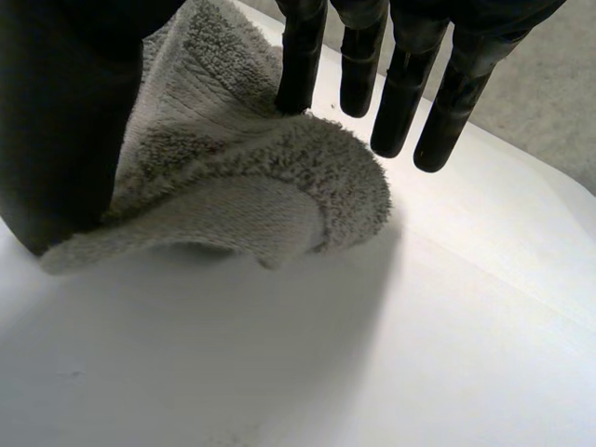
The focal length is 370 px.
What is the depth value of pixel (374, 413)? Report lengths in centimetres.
9.4 cm
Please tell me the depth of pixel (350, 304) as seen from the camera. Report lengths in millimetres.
121 mm
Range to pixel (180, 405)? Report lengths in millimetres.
77 mm
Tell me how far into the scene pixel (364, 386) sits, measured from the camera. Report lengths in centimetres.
9.9 cm
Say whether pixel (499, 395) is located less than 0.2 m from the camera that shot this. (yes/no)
Yes
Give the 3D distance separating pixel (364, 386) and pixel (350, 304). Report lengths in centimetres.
2.8 cm
